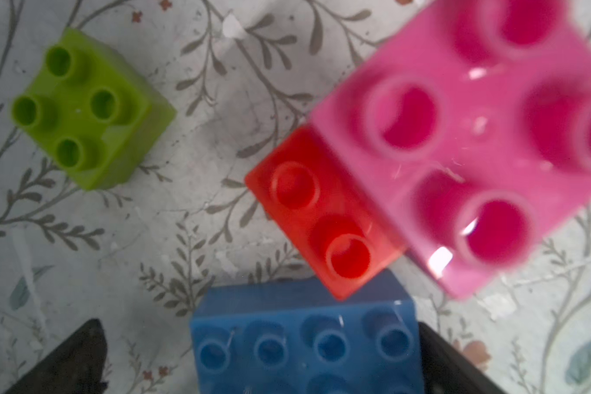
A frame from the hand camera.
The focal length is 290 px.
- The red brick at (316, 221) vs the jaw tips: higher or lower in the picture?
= higher
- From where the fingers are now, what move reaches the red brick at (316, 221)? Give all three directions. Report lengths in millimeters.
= right by 11; up by 53; back by 13
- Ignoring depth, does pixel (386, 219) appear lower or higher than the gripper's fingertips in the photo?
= higher
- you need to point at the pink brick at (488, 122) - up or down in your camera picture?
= up
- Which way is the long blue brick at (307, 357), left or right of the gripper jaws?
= right
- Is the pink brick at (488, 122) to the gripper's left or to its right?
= right
